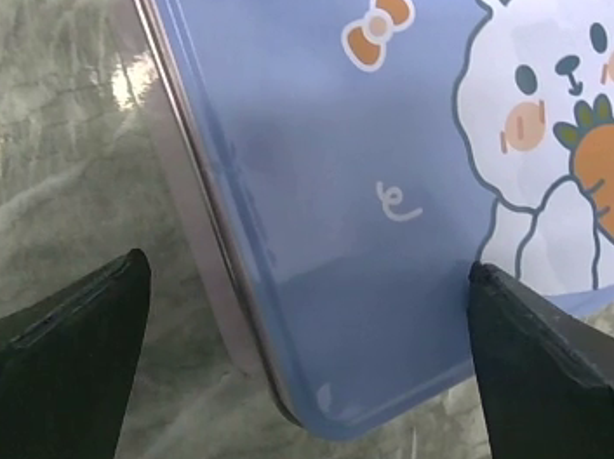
Which way, and how far, should the hand shift sideways to be centered on the lid at (453, 51)? Measure in centimetres. No need to be exact. Return JSON. Count right as positive. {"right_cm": 3}
